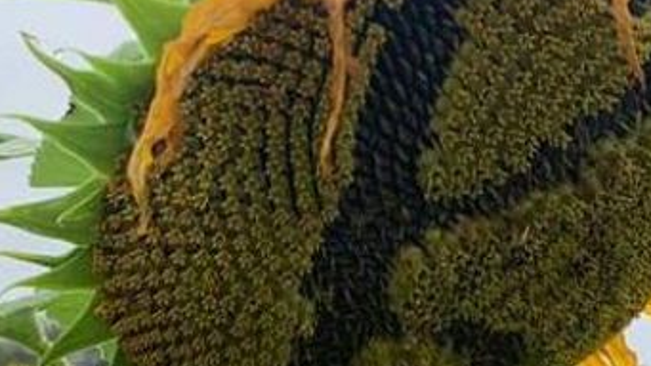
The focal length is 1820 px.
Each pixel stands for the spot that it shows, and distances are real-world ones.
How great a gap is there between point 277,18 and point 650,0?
19cm

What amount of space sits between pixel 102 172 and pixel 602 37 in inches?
9.7

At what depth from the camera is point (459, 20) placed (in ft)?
2.84

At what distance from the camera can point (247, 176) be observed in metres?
0.85

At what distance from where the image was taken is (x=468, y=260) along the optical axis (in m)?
0.86

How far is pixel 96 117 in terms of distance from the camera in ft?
2.90

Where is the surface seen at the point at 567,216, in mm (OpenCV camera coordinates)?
(113, 16, 869)

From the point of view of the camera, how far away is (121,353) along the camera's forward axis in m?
0.91

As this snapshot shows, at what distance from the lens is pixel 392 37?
2.84 feet

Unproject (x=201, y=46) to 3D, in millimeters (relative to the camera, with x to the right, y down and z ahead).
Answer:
(-56, -61, 818)

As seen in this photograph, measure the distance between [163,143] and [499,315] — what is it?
7.0 inches

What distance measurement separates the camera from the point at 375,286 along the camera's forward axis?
2.85 feet

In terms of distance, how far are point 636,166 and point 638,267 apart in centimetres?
5

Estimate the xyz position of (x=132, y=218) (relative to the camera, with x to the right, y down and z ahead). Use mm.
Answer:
(-92, 17, 868)

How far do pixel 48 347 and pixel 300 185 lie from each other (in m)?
0.18

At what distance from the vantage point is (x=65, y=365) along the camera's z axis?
3.39ft

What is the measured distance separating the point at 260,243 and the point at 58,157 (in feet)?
0.47

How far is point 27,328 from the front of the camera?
1.04 m
